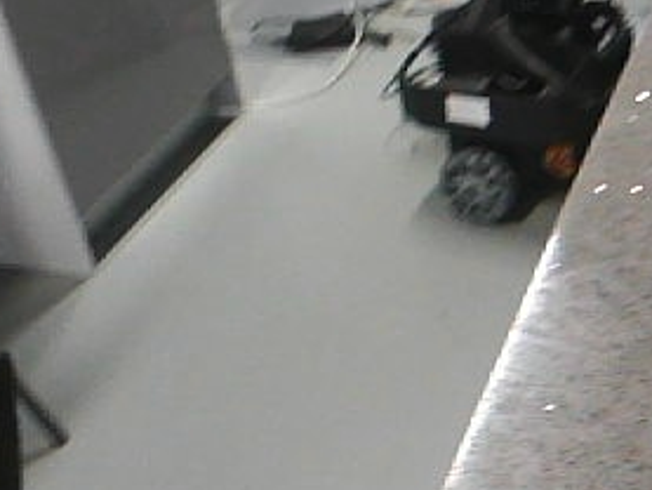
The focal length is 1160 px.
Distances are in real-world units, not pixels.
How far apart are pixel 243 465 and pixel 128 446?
19.8cm

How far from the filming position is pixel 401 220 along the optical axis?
221.4 cm

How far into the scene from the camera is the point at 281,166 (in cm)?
247.0

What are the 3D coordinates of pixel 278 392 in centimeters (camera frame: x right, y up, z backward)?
(-7.2, -23.2, -188.8)

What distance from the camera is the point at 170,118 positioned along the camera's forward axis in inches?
97.42

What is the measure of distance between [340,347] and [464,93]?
51.3cm

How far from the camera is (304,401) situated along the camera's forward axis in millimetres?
1856

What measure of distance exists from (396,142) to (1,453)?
236.4 cm

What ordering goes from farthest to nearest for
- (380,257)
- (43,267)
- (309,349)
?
1. (43,267)
2. (380,257)
3. (309,349)

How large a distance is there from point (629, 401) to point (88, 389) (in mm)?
1530

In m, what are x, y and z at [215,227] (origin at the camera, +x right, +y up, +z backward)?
(-0.215, 0.036, -2.320)

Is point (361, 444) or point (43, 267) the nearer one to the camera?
point (361, 444)

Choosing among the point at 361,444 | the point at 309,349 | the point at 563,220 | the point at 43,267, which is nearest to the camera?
the point at 563,220

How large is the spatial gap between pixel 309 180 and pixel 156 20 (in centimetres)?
44.6

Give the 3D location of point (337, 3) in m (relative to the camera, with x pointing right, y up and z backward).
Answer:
(0.029, 0.661, -3.154)

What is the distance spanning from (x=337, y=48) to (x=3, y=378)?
2.823 m

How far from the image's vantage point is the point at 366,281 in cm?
207.9

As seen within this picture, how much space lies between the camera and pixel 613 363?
583 millimetres

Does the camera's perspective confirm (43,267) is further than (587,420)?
Yes

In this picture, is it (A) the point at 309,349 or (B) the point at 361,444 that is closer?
(B) the point at 361,444

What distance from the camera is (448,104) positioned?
208.6cm

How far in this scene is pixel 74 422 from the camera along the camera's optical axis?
1929mm

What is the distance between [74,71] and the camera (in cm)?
215.2
